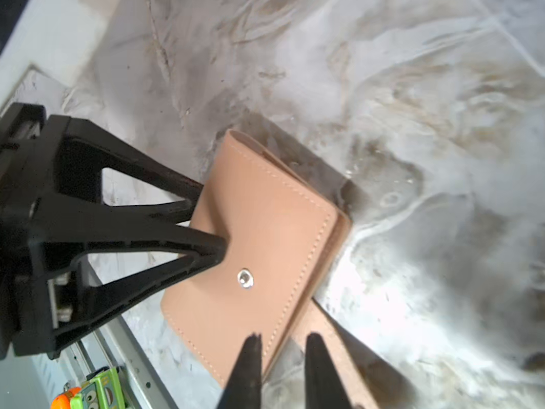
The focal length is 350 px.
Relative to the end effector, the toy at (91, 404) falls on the left.
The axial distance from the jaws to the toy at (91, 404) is eight centimetres.
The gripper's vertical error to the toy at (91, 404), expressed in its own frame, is sixteen centimetres down.
